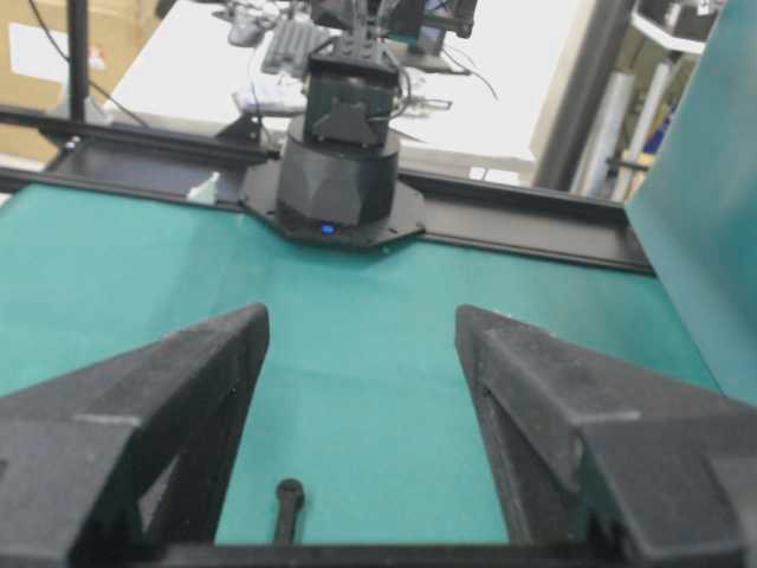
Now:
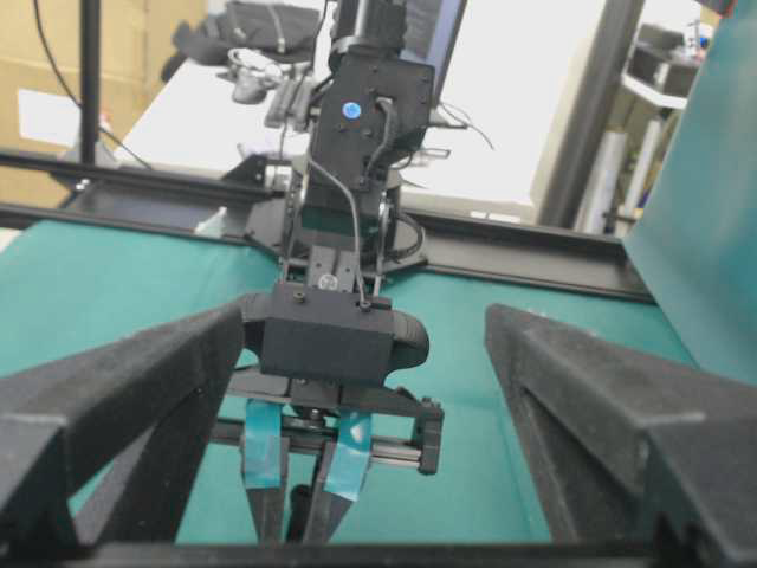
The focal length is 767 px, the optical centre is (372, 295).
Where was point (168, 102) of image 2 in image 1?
[163, 43]
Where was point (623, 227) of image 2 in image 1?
[627, 174]
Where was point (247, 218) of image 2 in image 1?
[241, 182]
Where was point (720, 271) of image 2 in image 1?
[723, 249]
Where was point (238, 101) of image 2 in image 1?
[234, 43]
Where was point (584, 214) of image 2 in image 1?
[588, 159]
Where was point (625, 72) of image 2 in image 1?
[635, 11]
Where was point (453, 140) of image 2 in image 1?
[455, 90]
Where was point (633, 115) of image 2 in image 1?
[641, 56]
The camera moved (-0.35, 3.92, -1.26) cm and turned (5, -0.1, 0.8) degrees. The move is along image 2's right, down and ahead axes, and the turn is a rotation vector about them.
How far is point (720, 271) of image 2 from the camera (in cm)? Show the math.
In image 1: (723, 249)
Lens distortion: small
Corrected for the turn = (723, 249) rotated by (-5, 0.1, -0.8) degrees = (724, 311)
Shift in y = 311 - 271 = 40 px
Pixels from centre = 311 - 295 = 16 px
Depth = (focal length × move down - pixels from centre × move ahead) / shift = (767 × 3.92 - 16 × (-1.26)) / 40 = (3006.64 - (-20.16)) / 40 = 3026.8 / 40 = 75.7 cm
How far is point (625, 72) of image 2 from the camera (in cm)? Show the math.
In image 1: (635, 11)
Lens distortion: small
Corrected for the turn = (635, 11) rotated by (-5, 0.1, -0.8) degrees = (626, 81)
Shift in y = 81 - 72 = 9 px, too small to triangulate
Estimated depth ≈ 278.5 cm
